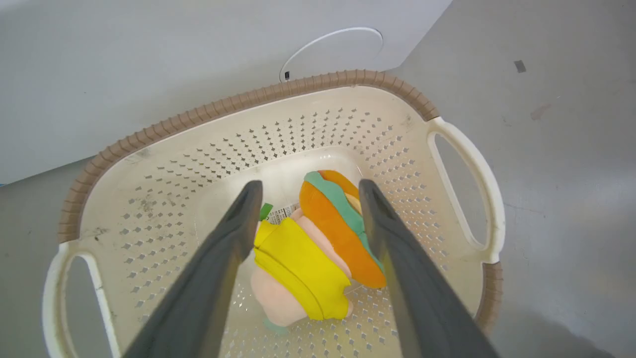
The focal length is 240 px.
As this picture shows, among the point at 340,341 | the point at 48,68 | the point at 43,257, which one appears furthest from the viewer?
the point at 43,257

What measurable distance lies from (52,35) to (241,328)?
30.3 cm

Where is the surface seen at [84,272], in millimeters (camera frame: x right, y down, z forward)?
(-313, 134, 316)

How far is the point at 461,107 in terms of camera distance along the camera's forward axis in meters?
0.359

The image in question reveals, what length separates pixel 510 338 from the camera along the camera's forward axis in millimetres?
323

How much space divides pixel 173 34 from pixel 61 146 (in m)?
0.239

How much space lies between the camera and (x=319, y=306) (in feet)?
0.758

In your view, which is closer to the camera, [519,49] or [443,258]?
[443,258]

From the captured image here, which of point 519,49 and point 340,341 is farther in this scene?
point 519,49

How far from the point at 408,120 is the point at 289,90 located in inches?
4.31

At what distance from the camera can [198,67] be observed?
215 millimetres

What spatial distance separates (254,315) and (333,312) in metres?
0.110

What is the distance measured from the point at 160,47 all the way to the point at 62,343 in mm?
203

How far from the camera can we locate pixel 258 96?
201 mm

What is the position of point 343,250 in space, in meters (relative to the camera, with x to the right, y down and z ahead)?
(0.027, 0.075, 0.236)

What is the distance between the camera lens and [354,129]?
0.285 metres

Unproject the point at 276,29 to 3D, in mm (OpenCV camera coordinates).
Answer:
(-32, -117, 194)

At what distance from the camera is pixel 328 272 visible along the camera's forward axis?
235 mm

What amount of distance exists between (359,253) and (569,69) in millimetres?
477

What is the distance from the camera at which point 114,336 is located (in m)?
0.175

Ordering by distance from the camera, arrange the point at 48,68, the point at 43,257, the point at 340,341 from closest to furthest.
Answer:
the point at 48,68 < the point at 340,341 < the point at 43,257

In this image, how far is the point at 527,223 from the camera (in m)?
0.343

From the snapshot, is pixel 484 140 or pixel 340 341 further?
pixel 484 140
